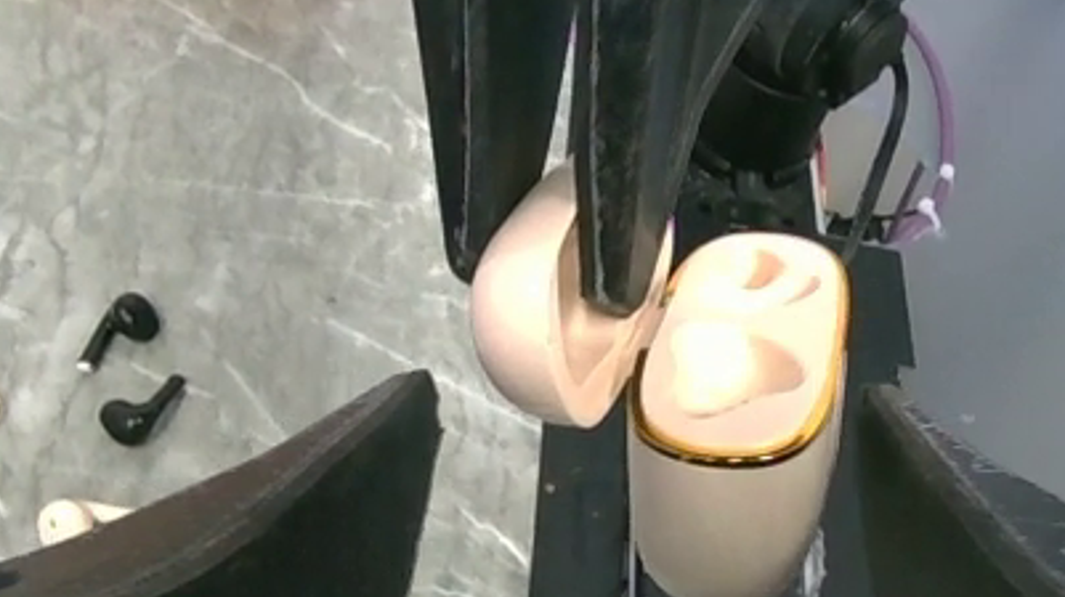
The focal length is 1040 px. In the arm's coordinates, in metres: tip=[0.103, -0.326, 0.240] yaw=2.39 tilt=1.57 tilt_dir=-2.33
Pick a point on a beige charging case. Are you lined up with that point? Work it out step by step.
Beige charging case: pixel (731, 354)
Where the gripper would land if lowered straight down: (643, 405)
Offset right in the picture ≈ 0.004 m
Offset up in the picture ≈ -0.011 m (measured parallel to the ground, though from here the point appears above the landing spot)
Picture right, in the arm's axes = (cos(yaw), sin(yaw)) = (cos(2.39), sin(2.39)) = (-0.731, 0.683)
Picture up, in the arm's axes = (-sin(yaw), cos(yaw)) = (-0.683, -0.731)
Move = offset right * picture right + offset up * picture up = 0.004 * (-0.731, 0.683) + (-0.011) * (-0.683, -0.731) = (0.005, 0.011) m
Target = tip + move = (0.103, -0.326) + (0.005, 0.011) = (0.108, -0.315) m
Length of the move = sqrt(0.005^2 + 0.011^2) = 0.012 m
Lined up (within 0.02 m)? 0.012 < 0.02, so yes
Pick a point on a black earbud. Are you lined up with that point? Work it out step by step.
Black earbud: pixel (131, 317)
Where the gripper would land if lowered straight down: (643, 405)
Offset right in the picture ≈ -0.144 m
Offset up in the picture ≈ 0.139 m
Picture right, in the arm's axes = (cos(yaw), sin(yaw)) = (cos(2.39), sin(2.39)) = (-0.731, 0.683)
Picture up, in the arm's axes = (-sin(yaw), cos(yaw)) = (-0.683, -0.731)
Move = offset right * picture right + offset up * picture up = -0.144 * (-0.731, 0.683) + 0.139 * (-0.683, -0.731) = (0.010, -0.200) m
Target = tip + move = (0.103, -0.326) + (0.010, -0.200) = (0.113, -0.526) m
Length of the move = sqrt(0.010^2 + (-0.200)^2) = 0.200 m
Lined up (within 0.02 m)? 0.200 >= 0.02, so no
